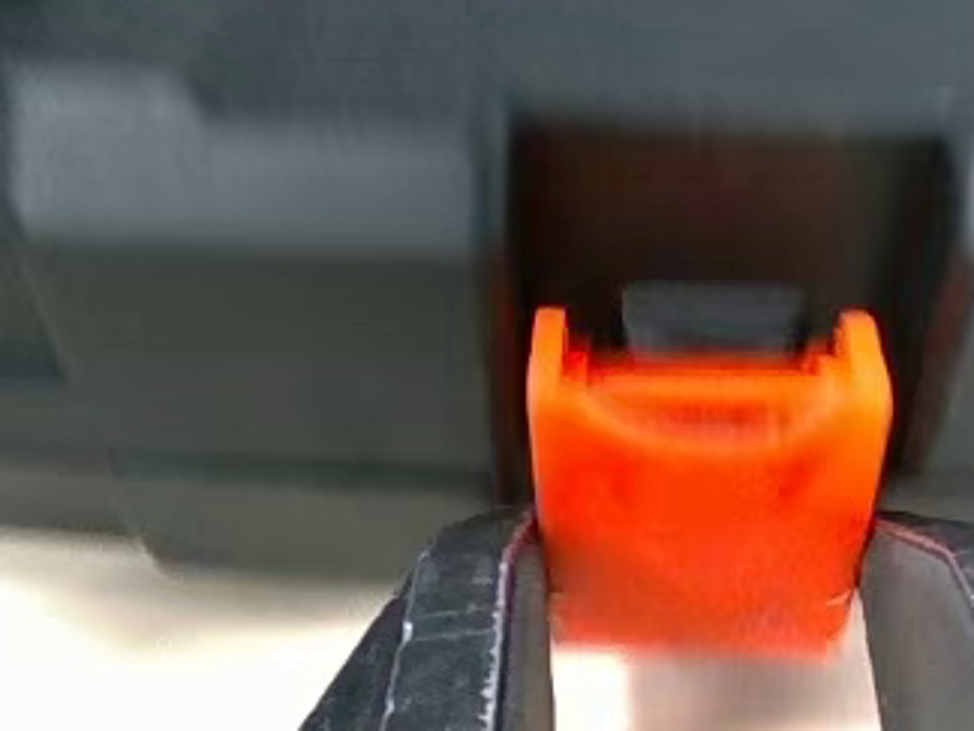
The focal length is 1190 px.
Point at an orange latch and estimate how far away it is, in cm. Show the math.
Location: (704, 482)
Edge pixels: (535, 481), (875, 484)
Size in pixels = √((875 - 535)² + (484 - 481)²) = 340 px
Actual size ≈ 2.9 cm
Distance from the camera = focal length · actual size / size in pixels = 1190 · 2.9 / 340 = 10.2 cm
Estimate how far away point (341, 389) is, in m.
0.101
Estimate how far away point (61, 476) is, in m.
0.117
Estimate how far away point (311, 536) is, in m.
0.121
